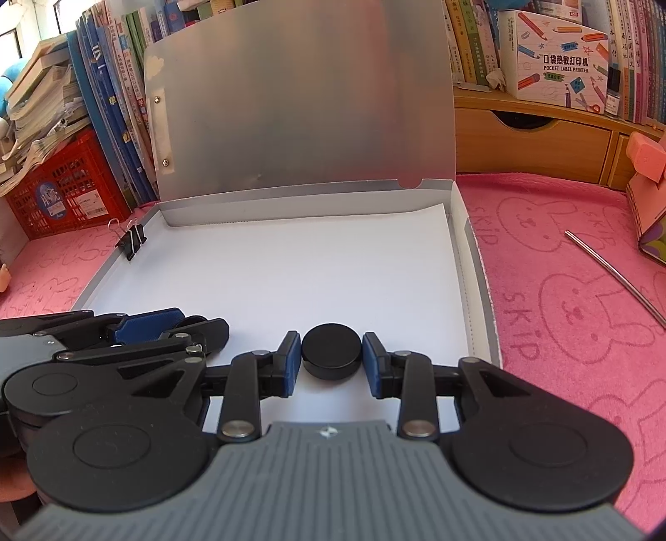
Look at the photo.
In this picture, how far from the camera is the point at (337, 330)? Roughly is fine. roughly 17 centimeters
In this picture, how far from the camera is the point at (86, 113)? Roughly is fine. roughly 27 centimeters
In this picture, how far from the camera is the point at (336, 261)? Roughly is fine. roughly 23 centimeters
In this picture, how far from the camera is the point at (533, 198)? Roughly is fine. roughly 26 centimeters
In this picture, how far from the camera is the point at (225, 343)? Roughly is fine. roughly 19 centimeters
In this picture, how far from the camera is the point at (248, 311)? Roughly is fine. roughly 21 centimeters
